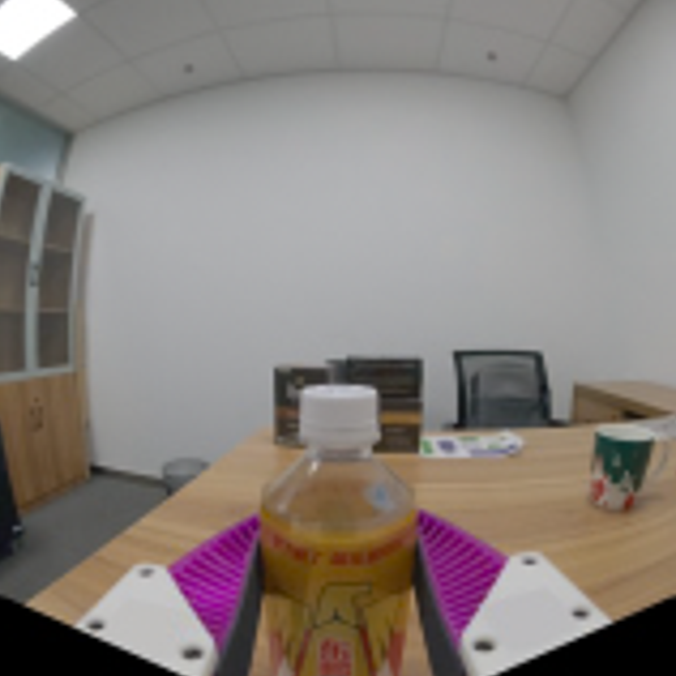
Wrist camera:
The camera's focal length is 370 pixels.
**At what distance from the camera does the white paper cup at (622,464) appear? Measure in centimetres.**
Approx. 31 centimetres.

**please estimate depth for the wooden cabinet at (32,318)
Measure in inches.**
Approx. 60 inches.

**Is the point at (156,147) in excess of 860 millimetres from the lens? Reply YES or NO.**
YES.

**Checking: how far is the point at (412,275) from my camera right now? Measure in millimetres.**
Approx. 1823 millimetres.

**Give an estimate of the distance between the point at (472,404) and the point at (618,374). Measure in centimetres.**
Approx. 102 centimetres.

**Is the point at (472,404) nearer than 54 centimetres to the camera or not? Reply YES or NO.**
NO.

